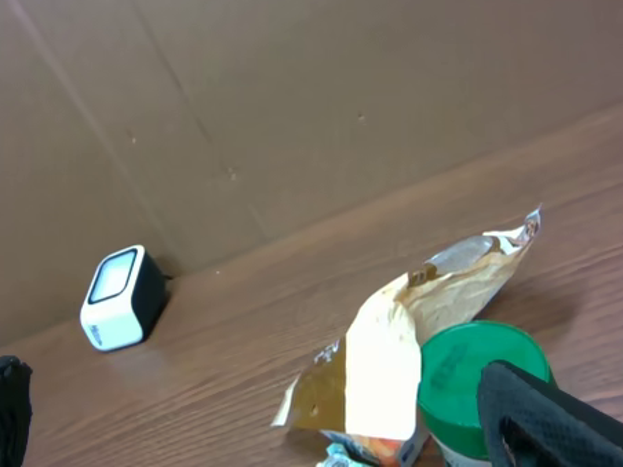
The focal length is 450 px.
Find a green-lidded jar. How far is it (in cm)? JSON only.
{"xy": [476, 343], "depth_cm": 22.9}
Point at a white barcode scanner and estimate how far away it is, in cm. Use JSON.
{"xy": [126, 299], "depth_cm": 57.8}
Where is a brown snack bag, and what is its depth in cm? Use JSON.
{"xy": [349, 397], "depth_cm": 24.3}
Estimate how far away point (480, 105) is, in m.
0.55
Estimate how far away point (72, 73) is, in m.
0.60
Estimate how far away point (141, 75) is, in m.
0.59
